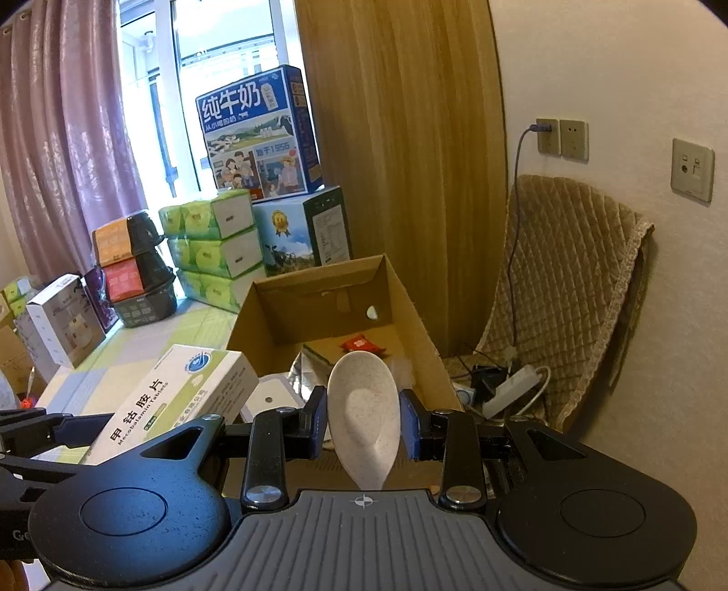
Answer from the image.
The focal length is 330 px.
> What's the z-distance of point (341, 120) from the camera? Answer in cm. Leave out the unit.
68.8
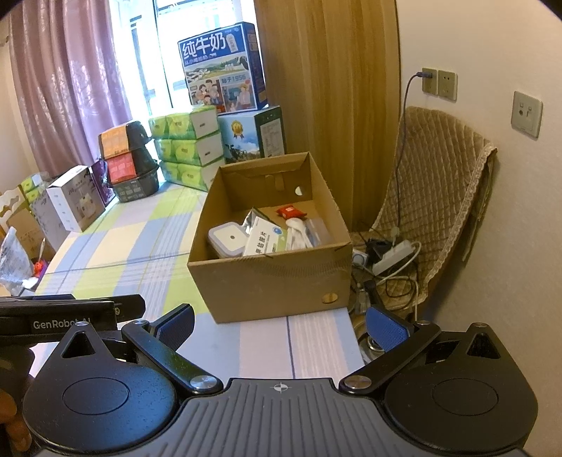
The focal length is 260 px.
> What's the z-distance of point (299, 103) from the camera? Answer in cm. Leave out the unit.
79.5
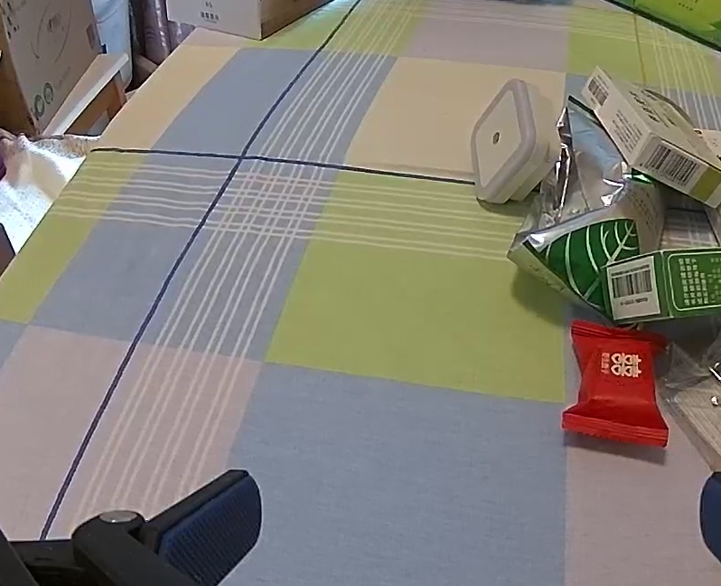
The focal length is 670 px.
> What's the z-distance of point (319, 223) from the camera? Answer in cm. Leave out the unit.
40.7
